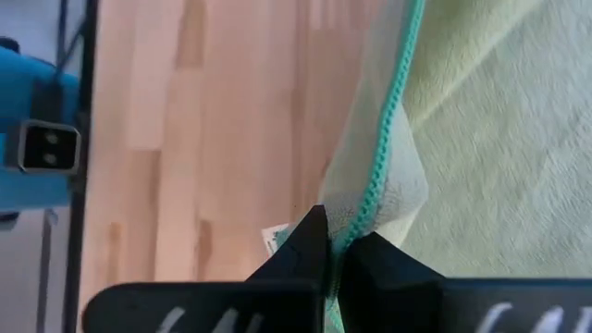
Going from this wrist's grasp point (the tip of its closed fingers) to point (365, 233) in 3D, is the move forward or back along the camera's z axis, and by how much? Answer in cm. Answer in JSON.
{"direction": "back", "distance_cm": 2.9}

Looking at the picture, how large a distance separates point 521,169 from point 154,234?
0.272 metres

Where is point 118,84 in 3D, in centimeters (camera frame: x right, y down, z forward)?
(-17.3, -7.8, 28.2)

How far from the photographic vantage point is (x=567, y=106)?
16.0 centimetres

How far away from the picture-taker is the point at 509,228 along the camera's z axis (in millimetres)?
166

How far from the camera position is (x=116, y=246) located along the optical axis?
272 mm

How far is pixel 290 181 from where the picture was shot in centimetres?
21.5

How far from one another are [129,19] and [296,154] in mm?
218

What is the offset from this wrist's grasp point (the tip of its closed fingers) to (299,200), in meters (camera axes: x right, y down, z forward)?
(-0.012, 0.005, 0.103)

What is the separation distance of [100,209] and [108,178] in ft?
0.100

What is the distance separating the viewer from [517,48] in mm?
169

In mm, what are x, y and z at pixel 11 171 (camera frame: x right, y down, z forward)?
(-246, 4, 252)

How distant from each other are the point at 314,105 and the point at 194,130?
104mm

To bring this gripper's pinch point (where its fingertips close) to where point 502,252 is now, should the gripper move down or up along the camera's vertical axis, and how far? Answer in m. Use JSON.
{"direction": "down", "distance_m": 0.030}

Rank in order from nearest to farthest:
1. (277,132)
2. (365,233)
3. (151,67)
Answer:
(365,233) < (277,132) < (151,67)

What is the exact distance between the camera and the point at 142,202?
0.263 meters

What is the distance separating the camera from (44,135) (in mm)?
258

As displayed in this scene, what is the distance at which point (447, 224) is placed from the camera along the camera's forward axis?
0.177 meters

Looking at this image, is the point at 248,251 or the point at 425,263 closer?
the point at 425,263

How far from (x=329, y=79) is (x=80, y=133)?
0.808 ft

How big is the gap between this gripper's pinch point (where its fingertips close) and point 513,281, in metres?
0.075

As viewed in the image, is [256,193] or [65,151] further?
[65,151]

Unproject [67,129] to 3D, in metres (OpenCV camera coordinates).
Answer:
(-0.215, -0.034, 0.272)

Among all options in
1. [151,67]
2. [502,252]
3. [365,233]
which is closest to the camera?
[365,233]

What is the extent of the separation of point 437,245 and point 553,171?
0.073m

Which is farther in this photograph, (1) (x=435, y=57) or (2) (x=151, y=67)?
(2) (x=151, y=67)

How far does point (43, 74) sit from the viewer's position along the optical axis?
0.897ft
